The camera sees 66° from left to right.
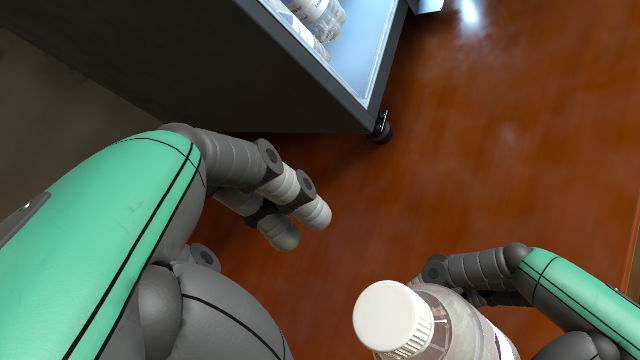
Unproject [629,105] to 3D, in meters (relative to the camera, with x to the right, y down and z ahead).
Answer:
(0.261, -0.063, 0.414)

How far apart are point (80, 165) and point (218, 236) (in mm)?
524

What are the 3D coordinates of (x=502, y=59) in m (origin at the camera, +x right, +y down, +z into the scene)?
(0.186, -0.123, 0.499)

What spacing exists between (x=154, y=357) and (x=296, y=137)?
0.539 meters

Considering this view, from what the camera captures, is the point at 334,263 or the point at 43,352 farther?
the point at 334,263

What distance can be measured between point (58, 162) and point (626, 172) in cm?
65.3

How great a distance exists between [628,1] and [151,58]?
45.6cm

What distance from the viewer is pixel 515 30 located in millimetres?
504

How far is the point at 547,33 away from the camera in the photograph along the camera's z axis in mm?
482

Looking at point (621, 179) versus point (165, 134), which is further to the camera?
point (621, 179)

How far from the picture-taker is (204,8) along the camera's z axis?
0.374 metres

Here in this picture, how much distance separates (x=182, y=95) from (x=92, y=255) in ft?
1.669

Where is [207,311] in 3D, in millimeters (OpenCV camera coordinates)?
(-22, 26, 96)

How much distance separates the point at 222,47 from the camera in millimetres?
426

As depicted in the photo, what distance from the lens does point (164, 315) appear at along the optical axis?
0.092 m

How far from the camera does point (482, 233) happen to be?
44.2 centimetres

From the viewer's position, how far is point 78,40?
0.504 m

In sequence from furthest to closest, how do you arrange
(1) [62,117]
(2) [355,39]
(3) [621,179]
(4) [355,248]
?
(1) [62,117] → (2) [355,39] → (4) [355,248] → (3) [621,179]

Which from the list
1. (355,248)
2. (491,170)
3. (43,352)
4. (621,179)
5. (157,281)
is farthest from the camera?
(355,248)

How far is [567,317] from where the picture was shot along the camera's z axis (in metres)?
0.235

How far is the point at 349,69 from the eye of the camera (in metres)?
0.533

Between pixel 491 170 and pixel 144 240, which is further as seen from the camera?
pixel 491 170

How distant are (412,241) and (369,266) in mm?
51
